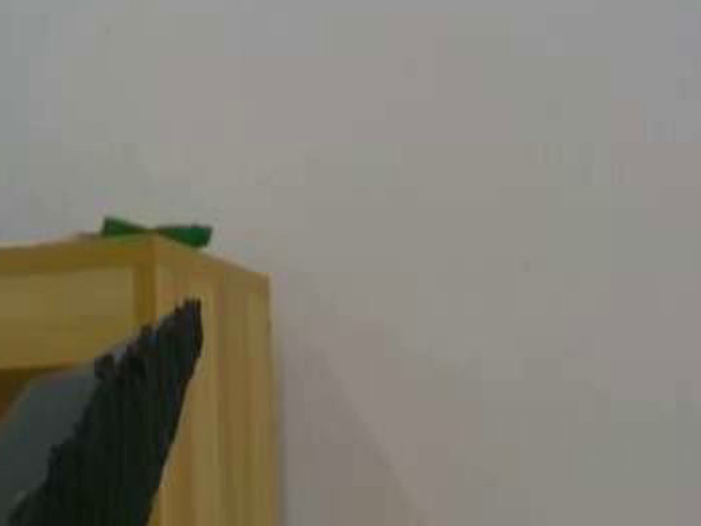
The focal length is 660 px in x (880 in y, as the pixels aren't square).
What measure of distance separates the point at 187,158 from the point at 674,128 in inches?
33.15

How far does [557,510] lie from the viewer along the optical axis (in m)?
1.069

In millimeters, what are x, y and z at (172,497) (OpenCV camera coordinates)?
(-194, 195, 736)

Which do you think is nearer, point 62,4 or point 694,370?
point 694,370

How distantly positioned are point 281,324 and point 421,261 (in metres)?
0.261

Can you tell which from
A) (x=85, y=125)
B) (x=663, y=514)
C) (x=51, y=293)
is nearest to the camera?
(x=51, y=293)

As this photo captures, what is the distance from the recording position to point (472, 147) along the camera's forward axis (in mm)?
1123

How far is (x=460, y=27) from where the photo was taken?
1.126 meters

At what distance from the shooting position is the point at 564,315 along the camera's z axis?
3.575 ft

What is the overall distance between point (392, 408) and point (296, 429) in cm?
17.3

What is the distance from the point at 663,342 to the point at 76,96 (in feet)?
3.548

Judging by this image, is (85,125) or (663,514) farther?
(85,125)

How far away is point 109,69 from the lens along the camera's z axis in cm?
123.2

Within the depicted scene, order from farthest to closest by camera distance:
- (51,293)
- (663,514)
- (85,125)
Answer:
(85,125) > (663,514) > (51,293)

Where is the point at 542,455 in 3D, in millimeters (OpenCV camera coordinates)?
(332, 248, 1082)

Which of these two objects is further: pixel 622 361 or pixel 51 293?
pixel 622 361

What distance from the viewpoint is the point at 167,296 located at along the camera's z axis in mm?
739

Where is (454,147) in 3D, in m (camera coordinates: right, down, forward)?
(0.182, -0.148, 1.128)

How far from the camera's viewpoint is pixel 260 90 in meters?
1.185

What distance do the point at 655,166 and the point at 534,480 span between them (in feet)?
1.481

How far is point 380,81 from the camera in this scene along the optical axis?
1.150m

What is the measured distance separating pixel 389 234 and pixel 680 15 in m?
0.560

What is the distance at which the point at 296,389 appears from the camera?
3.829ft
